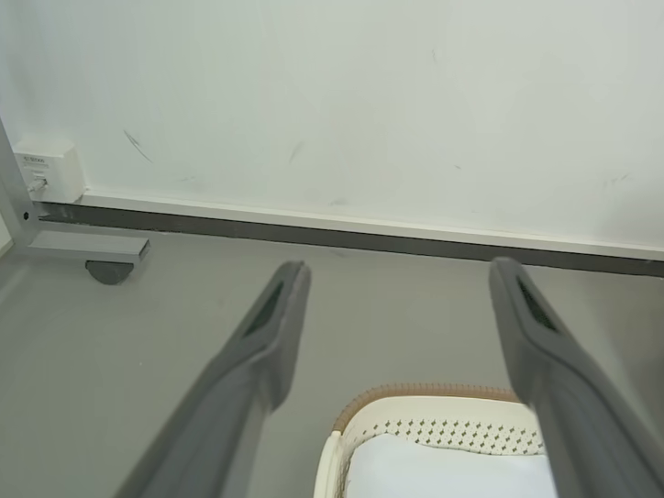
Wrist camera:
Prompt: Which lies at the greater depth: the spot at <531, 376> or the spot at <544, 6>?
Response: The spot at <544, 6>.

Prompt: how far apart the spot at <531, 376> and the spot at <414, 280>
Answer in metres.
Response: Roughly 0.742 m.

Prompt: What is the depth separation between the spot at <72, 416> and the spot at <414, 280>, the farther of the two (metres)?
Response: Roughly 0.226 m.

Prompt: The spot at <309, 99> to the spot at <72, 416>, how far (metres)?
Response: Roughly 0.538 m.

Prompt: the depth at the spot at <426, 181> (metres)?
Response: Roughly 0.774 m.

Prompt: Distance, the spot at <426, 181> to the spot at <412, 222> (metres)?
Response: Roughly 0.091 m.

